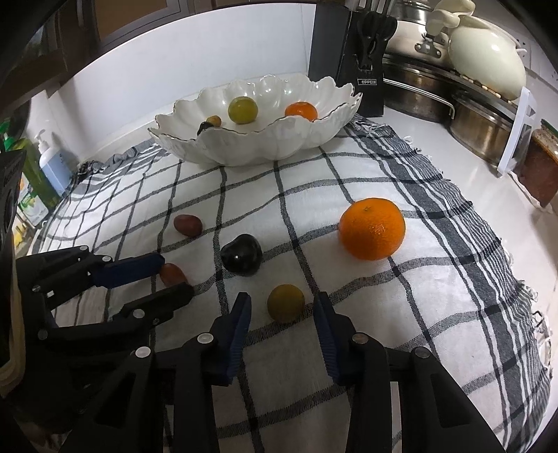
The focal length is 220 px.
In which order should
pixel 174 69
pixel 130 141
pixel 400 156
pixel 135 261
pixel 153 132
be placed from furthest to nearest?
pixel 130 141, pixel 174 69, pixel 400 156, pixel 153 132, pixel 135 261

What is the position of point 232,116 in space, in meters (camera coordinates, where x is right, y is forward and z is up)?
(-0.078, 0.292, 0.194)

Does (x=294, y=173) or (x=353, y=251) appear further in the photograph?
(x=294, y=173)

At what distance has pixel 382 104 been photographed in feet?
0.981

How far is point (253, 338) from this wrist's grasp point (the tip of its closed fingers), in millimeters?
31

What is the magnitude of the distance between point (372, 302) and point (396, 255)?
0.045 m

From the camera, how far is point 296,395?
3.80 inches

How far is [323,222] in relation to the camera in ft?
0.564

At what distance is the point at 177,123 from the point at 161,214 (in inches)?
6.71

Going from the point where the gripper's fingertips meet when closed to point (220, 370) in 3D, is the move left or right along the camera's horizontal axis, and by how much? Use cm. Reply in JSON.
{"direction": "left", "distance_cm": 2.3}

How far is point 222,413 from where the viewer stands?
0.298ft

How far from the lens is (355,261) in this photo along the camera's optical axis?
5.76 inches

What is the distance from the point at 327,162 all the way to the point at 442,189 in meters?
0.135

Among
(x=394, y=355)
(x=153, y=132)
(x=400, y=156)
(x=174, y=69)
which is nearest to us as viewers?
(x=394, y=355)

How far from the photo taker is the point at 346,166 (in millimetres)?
220

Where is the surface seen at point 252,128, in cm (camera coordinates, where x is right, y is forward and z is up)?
(-4.5, 29.3, 17.0)

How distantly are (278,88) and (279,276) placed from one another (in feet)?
1.140

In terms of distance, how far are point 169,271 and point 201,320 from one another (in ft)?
0.142

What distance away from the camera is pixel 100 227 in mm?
207

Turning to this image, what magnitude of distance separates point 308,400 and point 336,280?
0.260ft

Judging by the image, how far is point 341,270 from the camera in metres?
0.143

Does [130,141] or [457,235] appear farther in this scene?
[130,141]

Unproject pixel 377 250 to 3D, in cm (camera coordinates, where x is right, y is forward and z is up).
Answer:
(6.0, 12.6, -0.7)

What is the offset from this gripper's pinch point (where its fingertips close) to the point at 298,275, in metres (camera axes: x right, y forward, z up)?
(0.010, 0.016, 0.012)

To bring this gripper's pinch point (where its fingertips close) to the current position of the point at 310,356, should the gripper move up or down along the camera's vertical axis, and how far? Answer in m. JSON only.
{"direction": "down", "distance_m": 0.031}

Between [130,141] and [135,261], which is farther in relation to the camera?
[130,141]

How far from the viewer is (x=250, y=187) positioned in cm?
21.0
